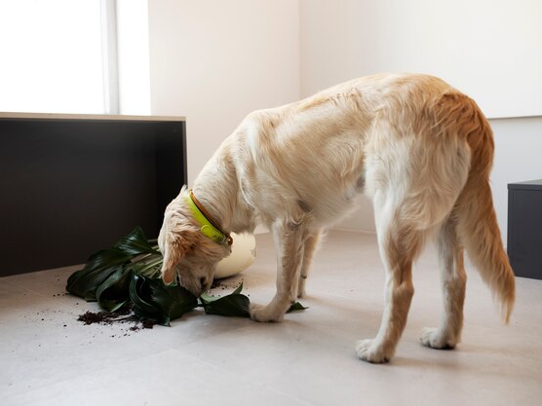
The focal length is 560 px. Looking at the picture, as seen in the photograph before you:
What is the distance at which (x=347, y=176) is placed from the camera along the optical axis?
231cm

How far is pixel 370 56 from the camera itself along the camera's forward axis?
213 inches

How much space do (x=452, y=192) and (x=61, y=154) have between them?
2.99 m

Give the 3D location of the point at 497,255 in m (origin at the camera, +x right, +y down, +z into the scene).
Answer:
(0.83, 0.19, 2.07)

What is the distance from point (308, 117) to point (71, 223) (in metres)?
2.40

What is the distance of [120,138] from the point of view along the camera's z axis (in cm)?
437

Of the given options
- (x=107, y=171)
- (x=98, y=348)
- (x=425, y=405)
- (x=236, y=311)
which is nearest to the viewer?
(x=425, y=405)

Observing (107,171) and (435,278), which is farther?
(107,171)

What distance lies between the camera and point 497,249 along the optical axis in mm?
2077

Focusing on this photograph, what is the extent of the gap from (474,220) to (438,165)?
29 centimetres

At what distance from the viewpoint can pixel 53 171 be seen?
157 inches

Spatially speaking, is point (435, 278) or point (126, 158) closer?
point (435, 278)

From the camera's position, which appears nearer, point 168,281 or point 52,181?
point 168,281

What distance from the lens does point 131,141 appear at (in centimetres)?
444

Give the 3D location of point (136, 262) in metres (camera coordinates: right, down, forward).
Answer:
(-0.78, 0.35, 3.23)

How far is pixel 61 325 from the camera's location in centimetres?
265

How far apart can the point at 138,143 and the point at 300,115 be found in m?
2.34

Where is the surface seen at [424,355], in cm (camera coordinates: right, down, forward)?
(60, 60, 220)

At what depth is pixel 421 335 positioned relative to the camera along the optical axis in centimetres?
237

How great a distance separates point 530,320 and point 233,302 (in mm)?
1418

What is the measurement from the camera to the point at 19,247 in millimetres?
3841

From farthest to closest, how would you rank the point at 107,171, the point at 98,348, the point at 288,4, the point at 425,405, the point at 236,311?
the point at 288,4
the point at 107,171
the point at 236,311
the point at 98,348
the point at 425,405

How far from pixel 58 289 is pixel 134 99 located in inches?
77.2
